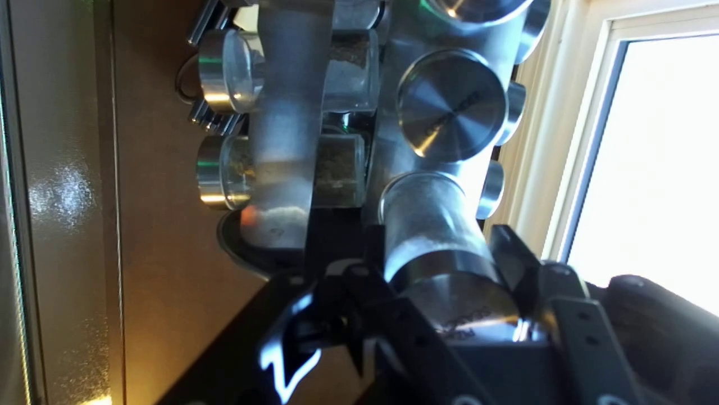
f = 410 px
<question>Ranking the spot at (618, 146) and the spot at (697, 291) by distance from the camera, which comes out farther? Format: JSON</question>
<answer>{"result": "spot at (618, 146)"}</answer>
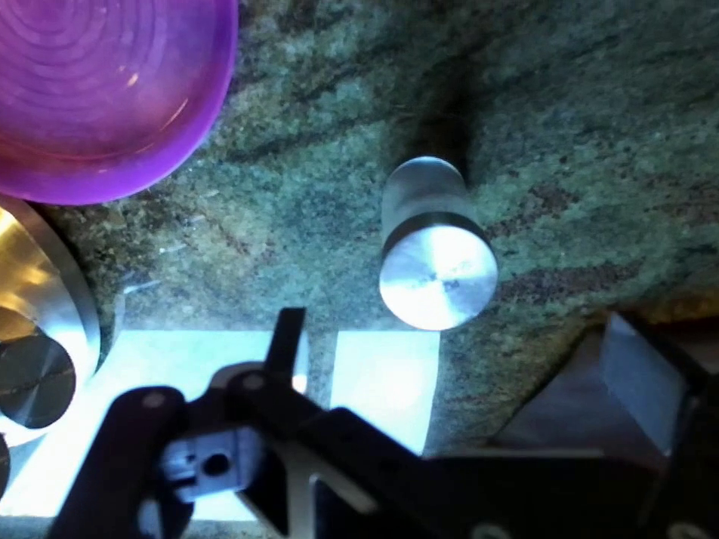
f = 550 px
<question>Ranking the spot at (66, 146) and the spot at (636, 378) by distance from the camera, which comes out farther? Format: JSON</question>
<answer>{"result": "spot at (66, 146)"}</answer>
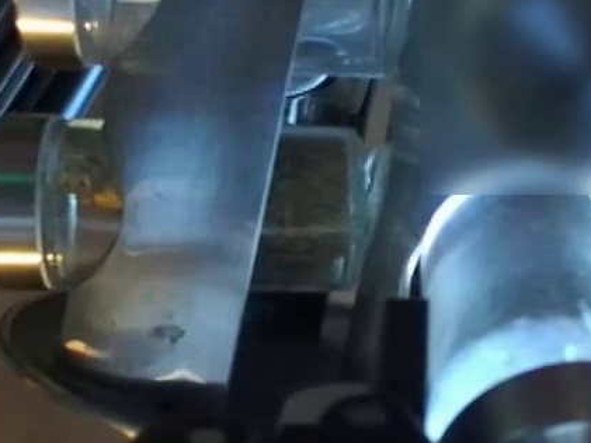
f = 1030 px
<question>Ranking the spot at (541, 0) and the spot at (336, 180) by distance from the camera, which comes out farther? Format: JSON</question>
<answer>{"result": "spot at (336, 180)"}</answer>
